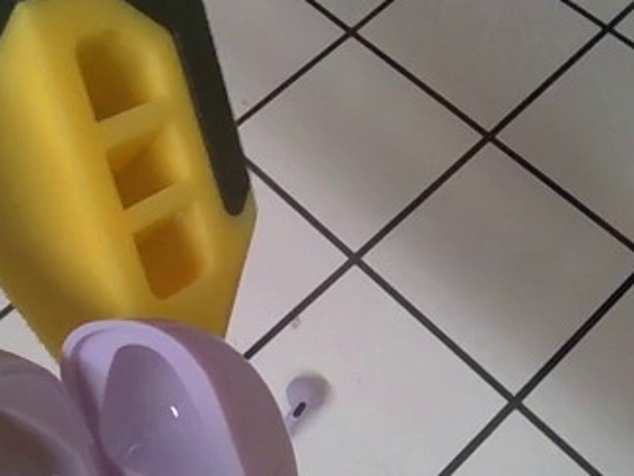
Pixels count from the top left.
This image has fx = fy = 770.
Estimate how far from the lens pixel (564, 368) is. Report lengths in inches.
14.1 in
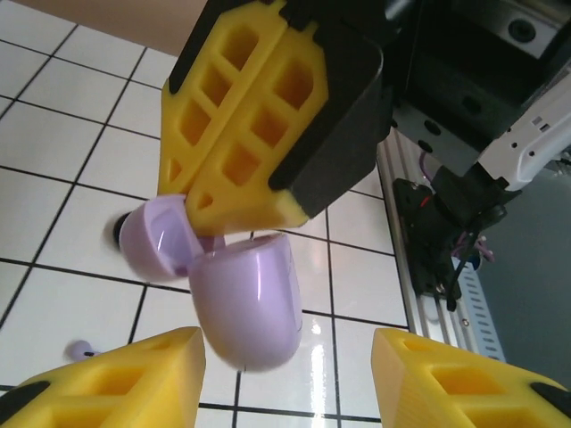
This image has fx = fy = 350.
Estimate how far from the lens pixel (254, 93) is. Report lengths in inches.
3.6 in
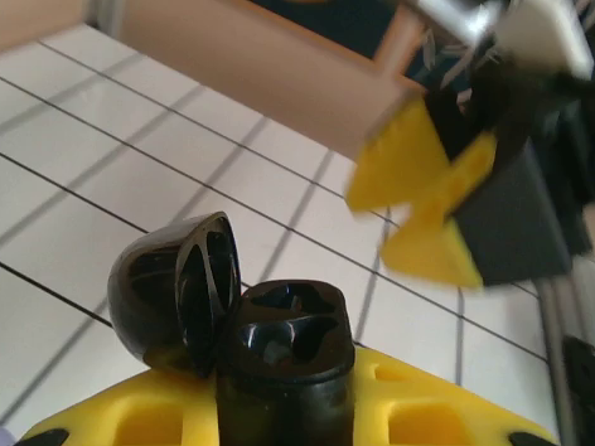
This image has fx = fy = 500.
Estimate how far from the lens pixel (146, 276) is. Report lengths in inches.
2.9 in
